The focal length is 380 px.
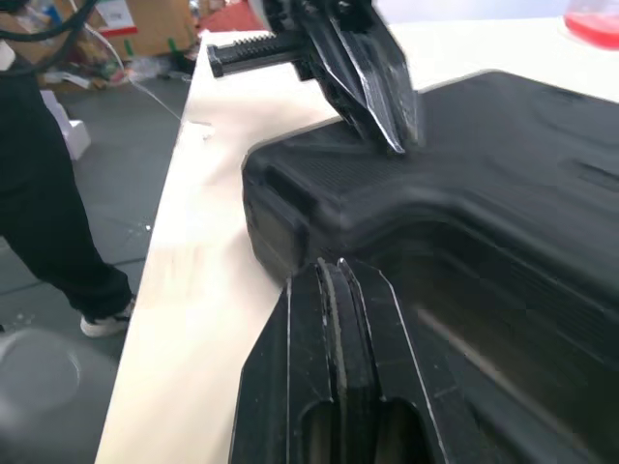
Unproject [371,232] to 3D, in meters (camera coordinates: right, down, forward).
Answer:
(0.021, -0.002, 0.127)

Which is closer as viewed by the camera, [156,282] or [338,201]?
[338,201]

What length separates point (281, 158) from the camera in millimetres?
156

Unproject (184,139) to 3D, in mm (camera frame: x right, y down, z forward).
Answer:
(-94, -74, 287)

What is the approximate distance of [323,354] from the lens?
6.1 centimetres

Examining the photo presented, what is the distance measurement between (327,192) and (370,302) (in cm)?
7.2

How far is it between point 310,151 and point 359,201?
37mm

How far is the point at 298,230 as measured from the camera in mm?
139

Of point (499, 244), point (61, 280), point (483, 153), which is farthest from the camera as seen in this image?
point (61, 280)

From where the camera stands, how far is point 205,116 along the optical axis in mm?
316

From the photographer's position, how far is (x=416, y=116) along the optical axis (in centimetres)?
15.4

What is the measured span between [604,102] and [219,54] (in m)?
0.200

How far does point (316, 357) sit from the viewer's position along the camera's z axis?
6.1 centimetres

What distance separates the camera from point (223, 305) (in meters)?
0.162

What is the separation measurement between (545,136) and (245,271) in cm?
14.9

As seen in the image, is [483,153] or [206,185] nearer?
[483,153]

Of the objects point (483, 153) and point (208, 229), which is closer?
point (483, 153)

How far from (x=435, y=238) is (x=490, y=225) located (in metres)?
0.019

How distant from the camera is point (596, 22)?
520mm

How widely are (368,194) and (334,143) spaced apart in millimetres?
34

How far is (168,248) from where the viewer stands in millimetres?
193

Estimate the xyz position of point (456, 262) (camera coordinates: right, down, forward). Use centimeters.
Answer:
(5.1, 0.9, 13.1)

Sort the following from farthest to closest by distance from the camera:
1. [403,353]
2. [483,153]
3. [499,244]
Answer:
1. [483,153]
2. [499,244]
3. [403,353]
